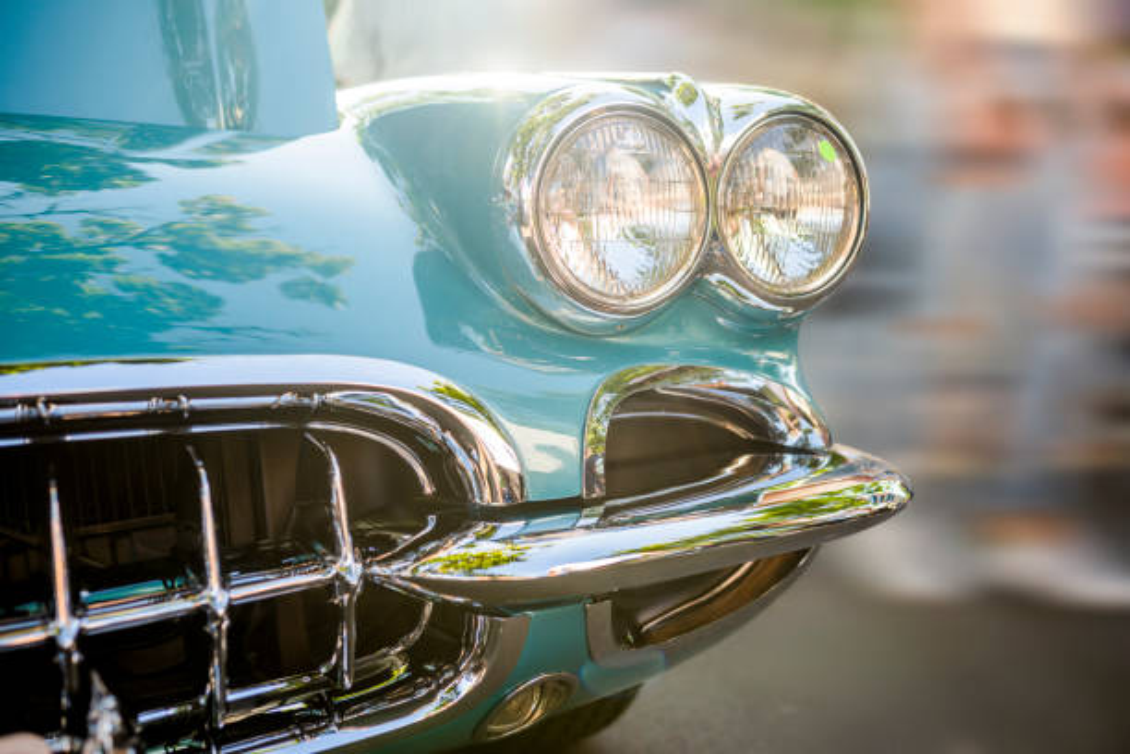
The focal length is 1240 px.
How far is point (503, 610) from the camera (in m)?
0.860
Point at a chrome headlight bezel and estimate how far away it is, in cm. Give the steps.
Location: (713, 163)
Opposite edges: (506, 211), (865, 178)
Apparent span = sqrt((865 - 506)**2 + (211 - 178)**2) = 361 px
Actual span ~ 26.2 cm
Depth = focal length * actual span / apparent span = 1240 * 26.2 / 361 = 90.0 cm
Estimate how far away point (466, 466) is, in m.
0.854
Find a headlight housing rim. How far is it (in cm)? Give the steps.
Location: (538, 222)
Opposite edges: (610, 316), (625, 102)
Apparent span = sqrt((625 - 610)**2 + (316 - 102)**2) = 215 px
Actual span ~ 15.2 cm
Depth = focal length * actual span / apparent span = 1240 * 15.2 / 215 = 87.7 cm
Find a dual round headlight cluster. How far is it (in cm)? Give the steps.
Location: (669, 198)
Opposite edges: (536, 213), (861, 206)
Apparent span = sqrt((861 - 536)**2 + (213 - 206)**2) = 325 px
Actual span ~ 23.8 cm
Depth = focal length * actual span / apparent span = 1240 * 23.8 / 325 = 90.8 cm
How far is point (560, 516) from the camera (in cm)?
87.5
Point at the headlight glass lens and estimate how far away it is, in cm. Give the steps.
Location: (621, 211)
Opposite edges: (617, 309), (626, 113)
Apparent span = sqrt((626 - 617)**2 + (309 - 113)**2) = 196 px
Actual span ~ 14.1 cm
Depth = focal length * actual span / apparent span = 1240 * 14.1 / 196 = 89.2 cm
